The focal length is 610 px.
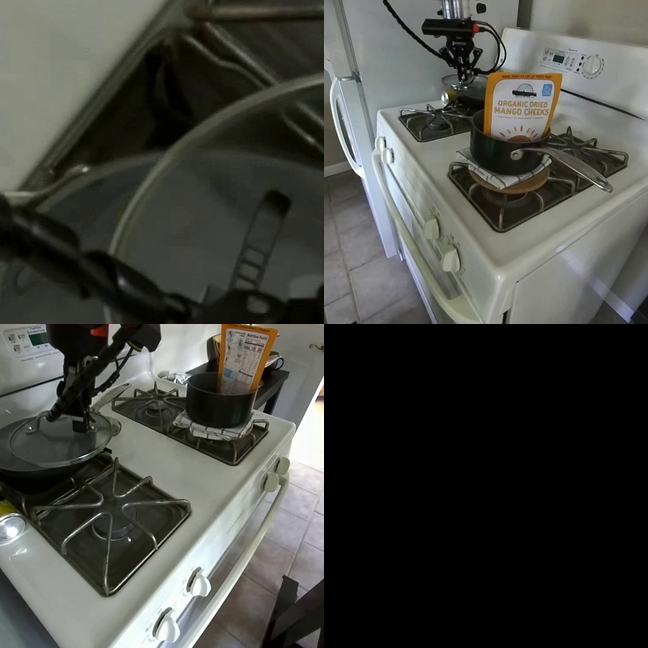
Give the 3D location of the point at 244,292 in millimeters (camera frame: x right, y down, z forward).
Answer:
(17, 26, 121)

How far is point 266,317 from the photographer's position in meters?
0.11

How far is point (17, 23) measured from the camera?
303 mm

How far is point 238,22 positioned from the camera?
10.80 inches

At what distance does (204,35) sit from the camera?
287mm

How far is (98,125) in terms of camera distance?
0.32 meters

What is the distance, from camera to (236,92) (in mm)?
302

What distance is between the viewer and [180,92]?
0.857ft

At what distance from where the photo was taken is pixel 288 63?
0.30 meters

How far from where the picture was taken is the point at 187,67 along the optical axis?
0.977ft

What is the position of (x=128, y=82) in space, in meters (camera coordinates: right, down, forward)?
(-0.015, -0.038, 0.307)

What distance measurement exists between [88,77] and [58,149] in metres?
0.04

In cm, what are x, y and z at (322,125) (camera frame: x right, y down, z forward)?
(7.5, -1.7, 27.8)

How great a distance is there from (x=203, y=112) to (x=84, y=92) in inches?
2.32

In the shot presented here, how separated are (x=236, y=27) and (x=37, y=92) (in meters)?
0.10
